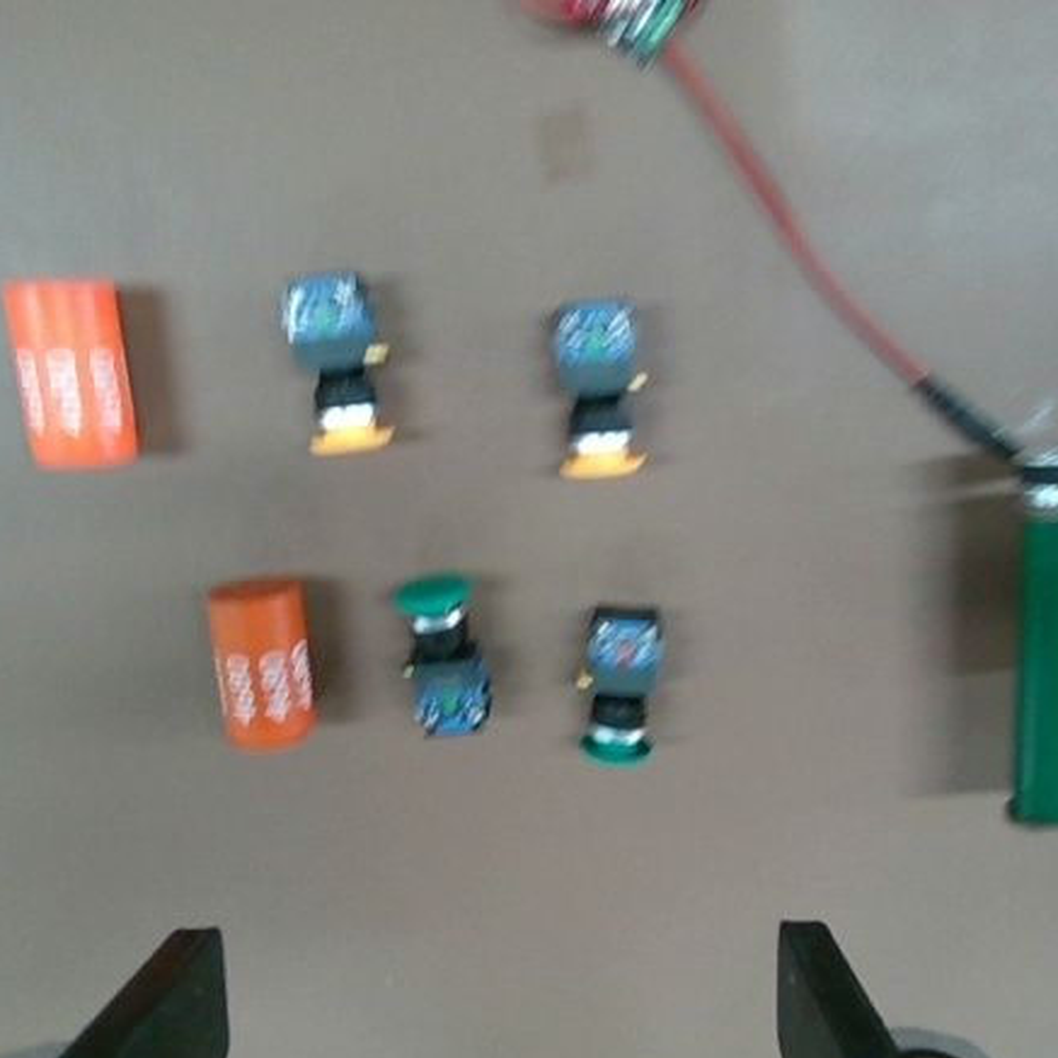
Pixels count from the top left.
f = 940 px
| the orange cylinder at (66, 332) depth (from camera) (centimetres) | 41.5 |
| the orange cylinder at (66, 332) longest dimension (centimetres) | 8.2 |
